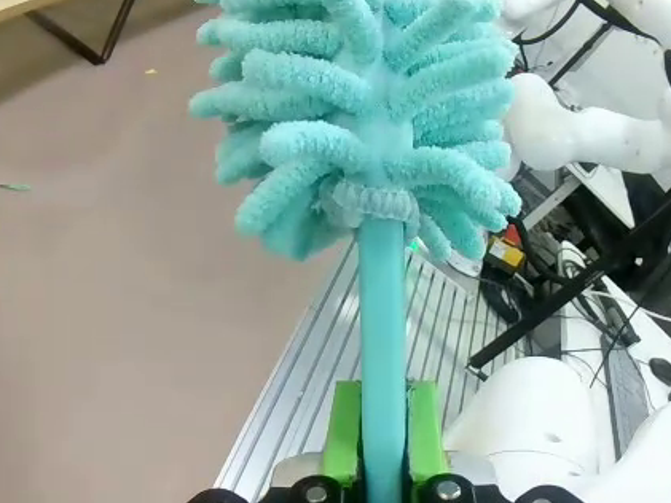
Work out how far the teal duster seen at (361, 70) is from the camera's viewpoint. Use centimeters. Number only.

11.3

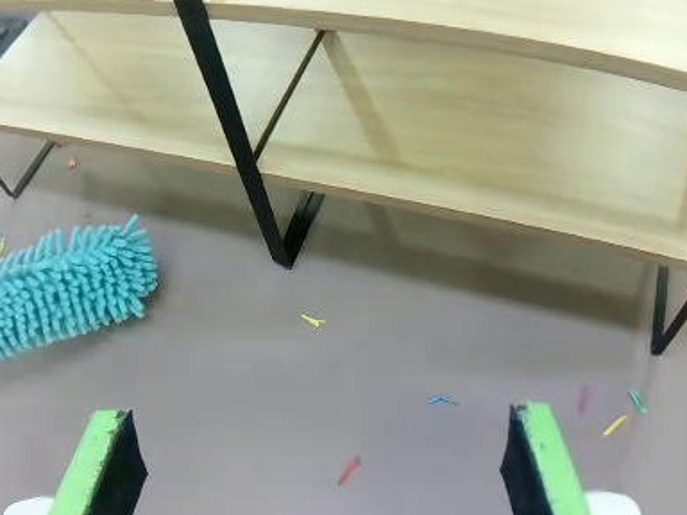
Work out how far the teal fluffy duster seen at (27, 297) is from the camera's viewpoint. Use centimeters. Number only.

58.9

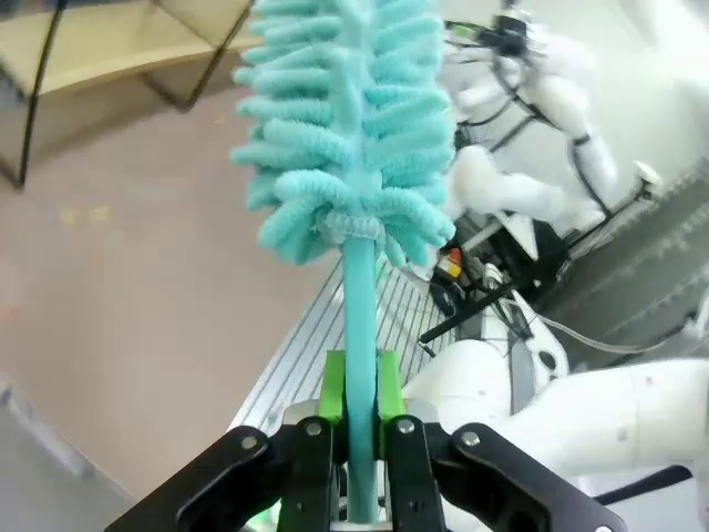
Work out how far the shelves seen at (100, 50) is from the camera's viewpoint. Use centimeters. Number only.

41.6

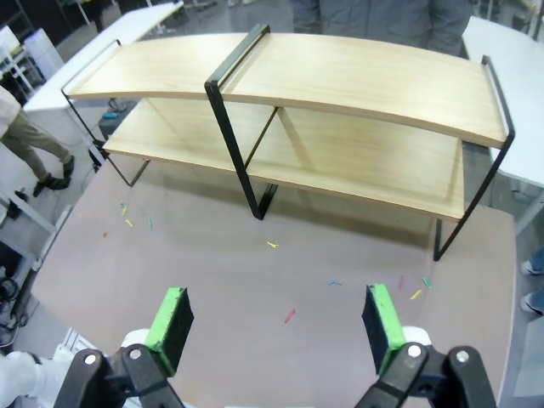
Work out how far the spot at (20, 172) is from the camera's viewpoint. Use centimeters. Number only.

247.2

